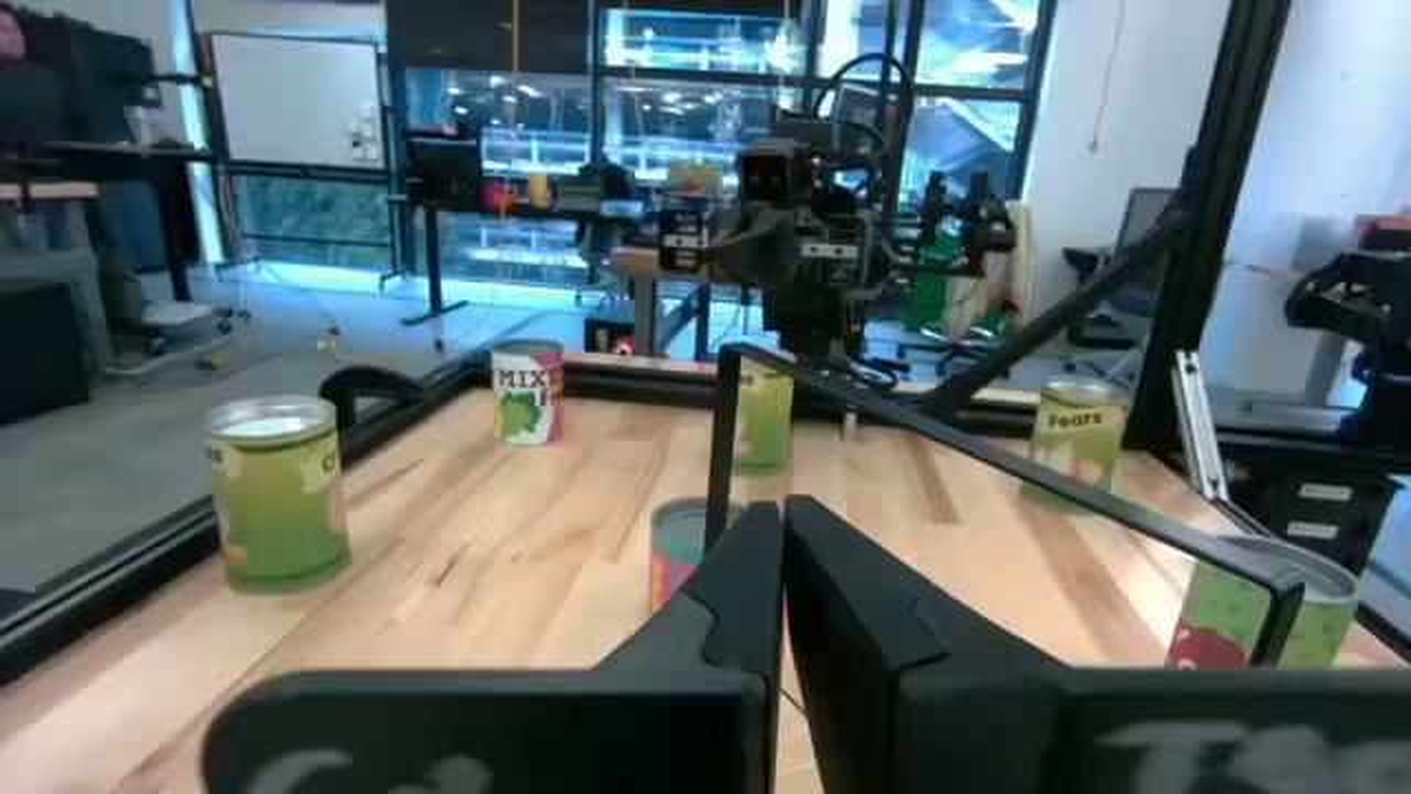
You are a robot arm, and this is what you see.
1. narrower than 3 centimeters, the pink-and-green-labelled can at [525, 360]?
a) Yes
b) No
b)
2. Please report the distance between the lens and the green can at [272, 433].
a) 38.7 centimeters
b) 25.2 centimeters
a)
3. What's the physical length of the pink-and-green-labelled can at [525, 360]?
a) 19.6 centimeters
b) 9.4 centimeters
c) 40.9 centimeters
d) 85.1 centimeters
b)
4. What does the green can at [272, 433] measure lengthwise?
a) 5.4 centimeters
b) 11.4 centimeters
b)
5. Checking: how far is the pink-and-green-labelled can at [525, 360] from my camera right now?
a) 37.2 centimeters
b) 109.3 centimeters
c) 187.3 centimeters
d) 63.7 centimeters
d)
